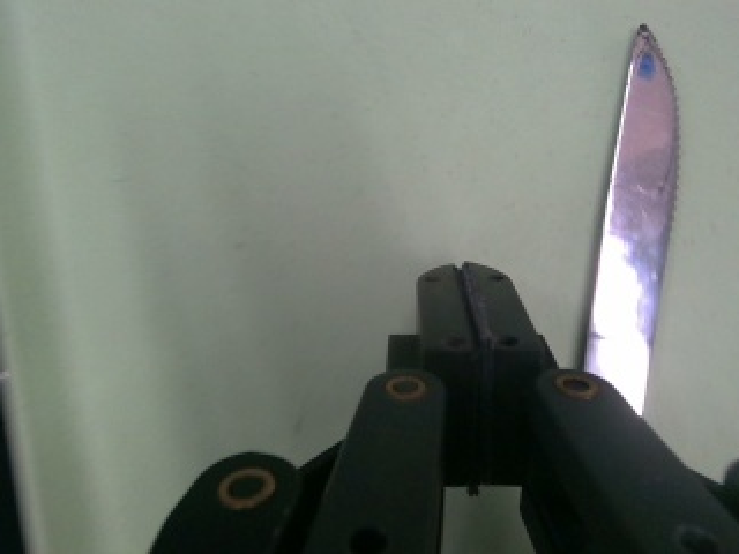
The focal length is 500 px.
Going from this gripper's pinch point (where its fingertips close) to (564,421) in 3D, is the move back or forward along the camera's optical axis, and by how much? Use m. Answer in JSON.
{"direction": "back", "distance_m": 0.050}

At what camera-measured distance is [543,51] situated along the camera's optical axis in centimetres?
12.3

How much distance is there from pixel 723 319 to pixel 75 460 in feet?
0.52

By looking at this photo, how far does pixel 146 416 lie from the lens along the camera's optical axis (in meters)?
0.13

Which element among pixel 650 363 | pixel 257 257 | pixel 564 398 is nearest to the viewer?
pixel 564 398

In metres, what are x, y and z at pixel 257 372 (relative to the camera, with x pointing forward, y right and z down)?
(0.127, -0.027, 0.024)

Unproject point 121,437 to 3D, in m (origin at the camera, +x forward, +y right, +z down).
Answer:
(0.132, -0.062, 0.040)

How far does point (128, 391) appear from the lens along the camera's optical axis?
133 millimetres

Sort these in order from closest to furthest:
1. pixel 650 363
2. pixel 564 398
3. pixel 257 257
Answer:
pixel 564 398, pixel 650 363, pixel 257 257

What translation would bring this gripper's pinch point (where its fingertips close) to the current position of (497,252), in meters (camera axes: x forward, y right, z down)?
(0.007, 0.012, -0.012)

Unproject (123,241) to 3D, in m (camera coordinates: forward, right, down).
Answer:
(0.140, -0.065, -0.010)

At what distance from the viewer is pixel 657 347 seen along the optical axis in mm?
107

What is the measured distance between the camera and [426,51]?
0.13 meters

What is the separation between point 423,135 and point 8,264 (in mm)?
119

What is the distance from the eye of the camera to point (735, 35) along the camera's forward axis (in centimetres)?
11.3

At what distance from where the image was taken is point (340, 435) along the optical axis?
0.12m

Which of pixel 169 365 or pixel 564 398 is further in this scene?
pixel 169 365

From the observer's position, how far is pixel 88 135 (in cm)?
14.8

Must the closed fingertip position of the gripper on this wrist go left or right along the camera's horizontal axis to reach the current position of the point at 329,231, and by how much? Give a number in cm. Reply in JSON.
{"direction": "left", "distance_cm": 2.8}

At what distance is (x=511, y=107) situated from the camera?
123 millimetres

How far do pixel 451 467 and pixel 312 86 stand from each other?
0.339 ft

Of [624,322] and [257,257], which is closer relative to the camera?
[624,322]

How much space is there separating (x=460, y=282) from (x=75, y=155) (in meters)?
0.12

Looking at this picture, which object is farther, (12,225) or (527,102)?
(12,225)

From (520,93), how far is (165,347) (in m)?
0.11

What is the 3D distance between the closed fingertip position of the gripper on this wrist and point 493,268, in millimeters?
15

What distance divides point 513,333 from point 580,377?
12 mm
